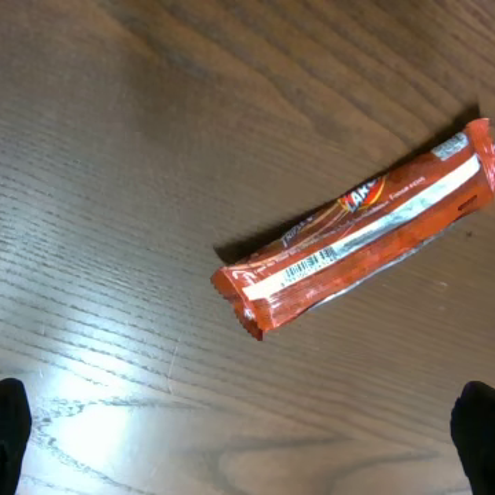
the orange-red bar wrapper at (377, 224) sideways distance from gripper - 0.076 m right
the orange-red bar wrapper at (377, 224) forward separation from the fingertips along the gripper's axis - 0.154 m
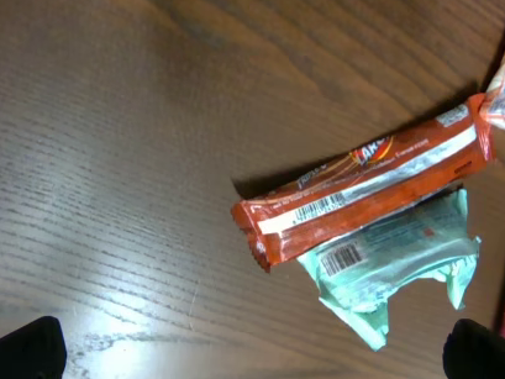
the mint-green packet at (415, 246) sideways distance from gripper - 0.100 m right
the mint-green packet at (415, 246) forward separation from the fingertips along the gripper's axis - 0.136 m
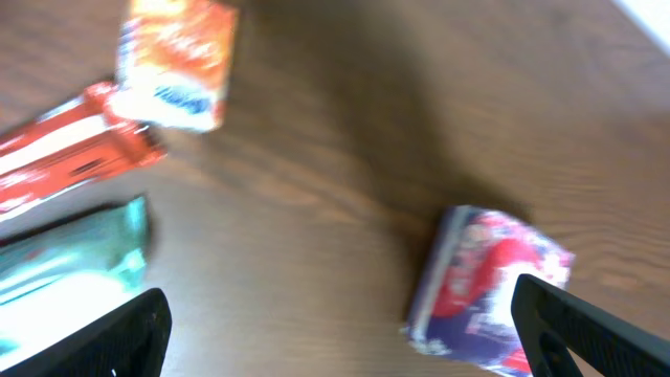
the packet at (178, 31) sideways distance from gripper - 0.081 m left
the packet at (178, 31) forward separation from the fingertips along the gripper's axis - 0.123 m
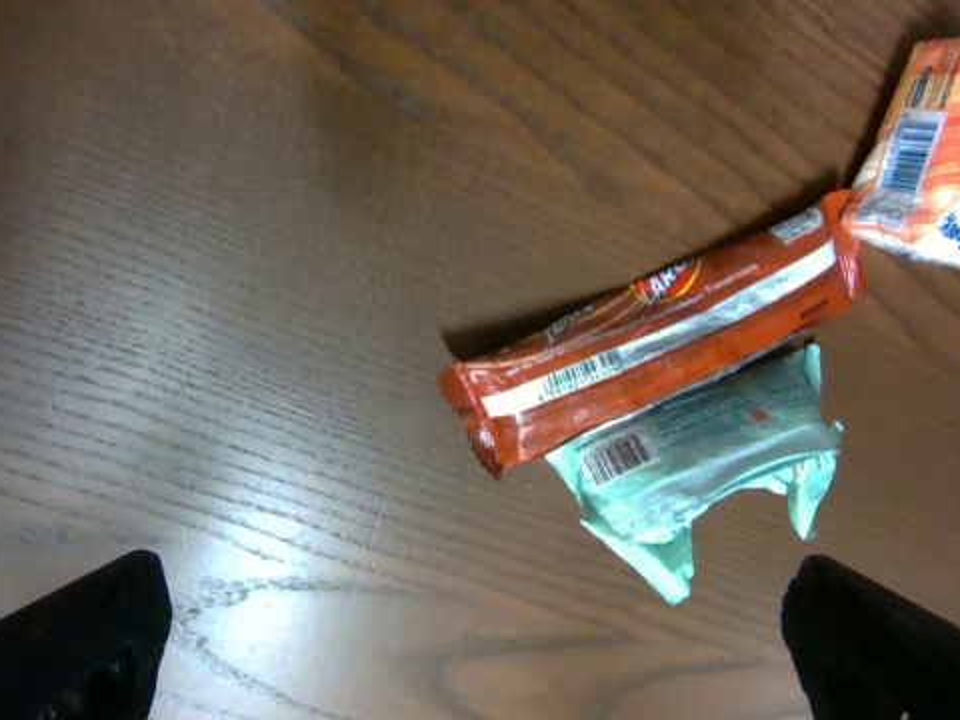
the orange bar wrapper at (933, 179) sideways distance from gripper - 0.166 m right
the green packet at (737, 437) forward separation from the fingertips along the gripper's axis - 0.136 m
